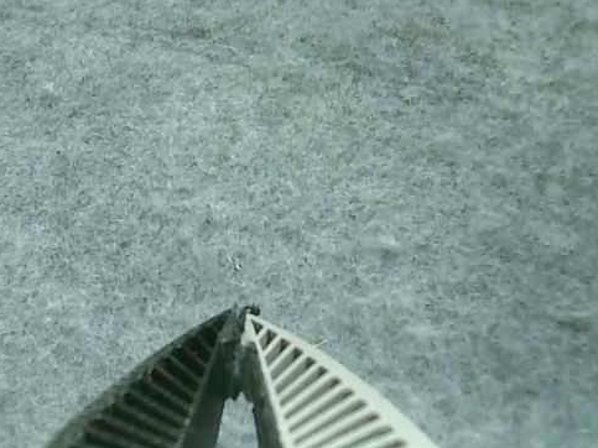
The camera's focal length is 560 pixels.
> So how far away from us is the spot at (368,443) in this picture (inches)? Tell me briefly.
The distance from the camera to the spot at (368,443) is 3.2 in.
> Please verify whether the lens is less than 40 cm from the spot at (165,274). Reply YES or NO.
YES.
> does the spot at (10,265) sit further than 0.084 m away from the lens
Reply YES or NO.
YES.
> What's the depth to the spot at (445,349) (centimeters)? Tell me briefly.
The depth of the spot at (445,349) is 15.2 cm.
